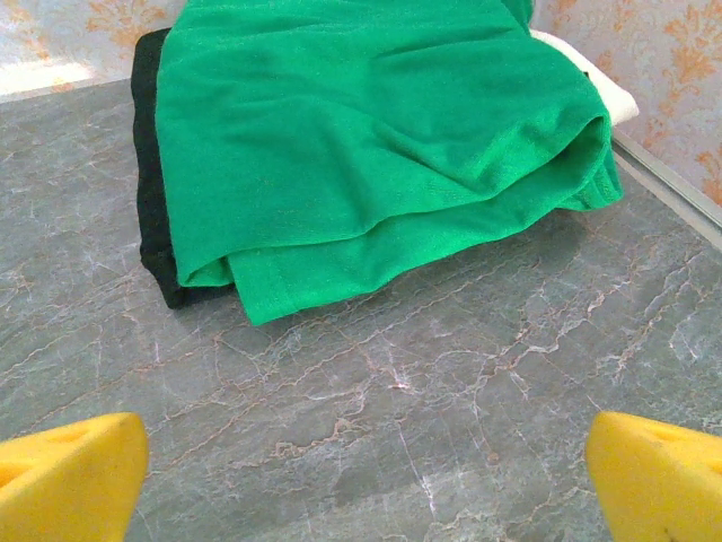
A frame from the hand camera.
| depth reading for point x=235, y=218 | 18.3 centimeters. |
| less depth (point x=623, y=22 vs point x=525, y=334) | Point x=525, y=334. |
| point x=263, y=213 depth value | 18.4 centimeters. |
| depth to point x=16, y=376 | 18.7 centimeters. |
| point x=591, y=366 camera distance | 17.5 centimeters. |
